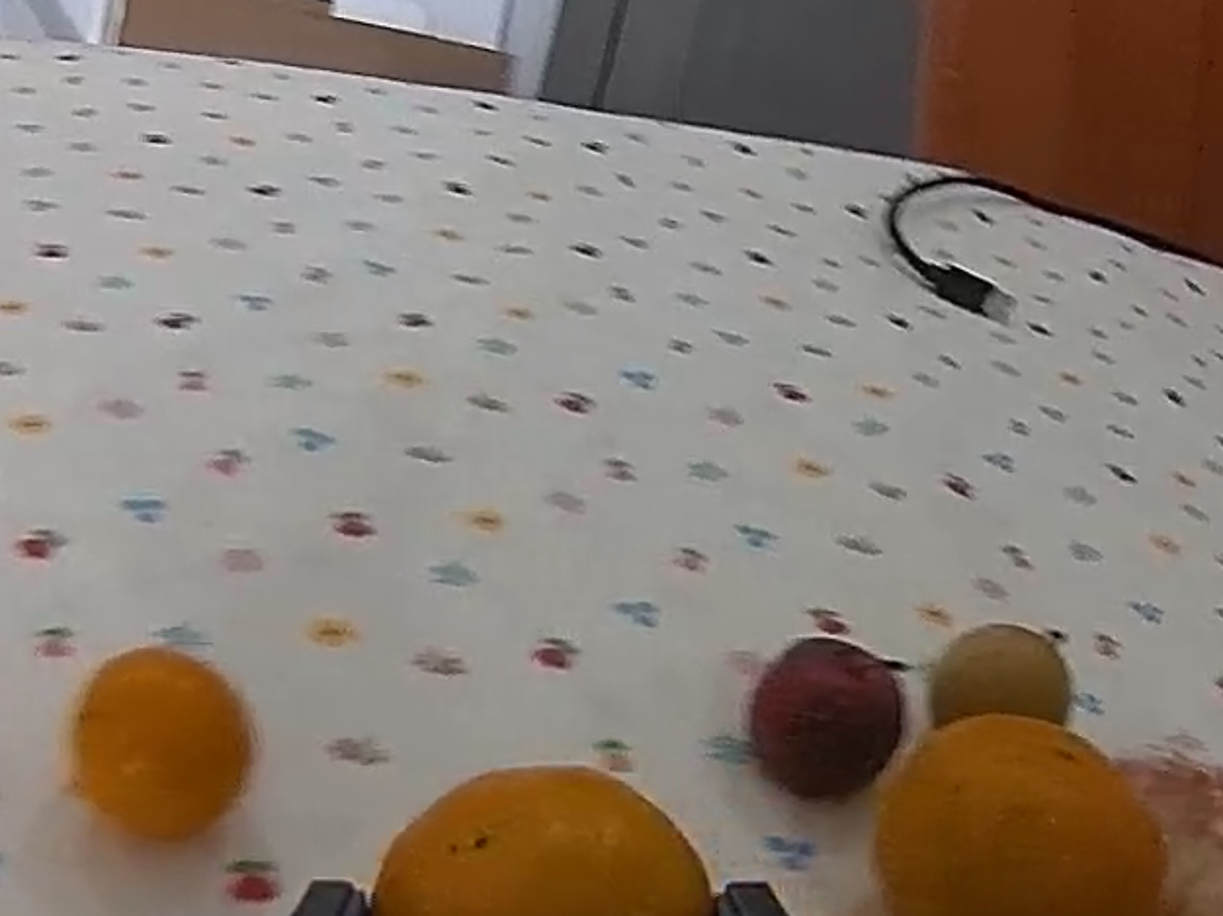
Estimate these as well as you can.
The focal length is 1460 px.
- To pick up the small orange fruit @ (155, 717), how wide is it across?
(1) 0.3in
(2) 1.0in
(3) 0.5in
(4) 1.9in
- 2
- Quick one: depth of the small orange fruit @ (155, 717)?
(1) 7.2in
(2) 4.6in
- 1
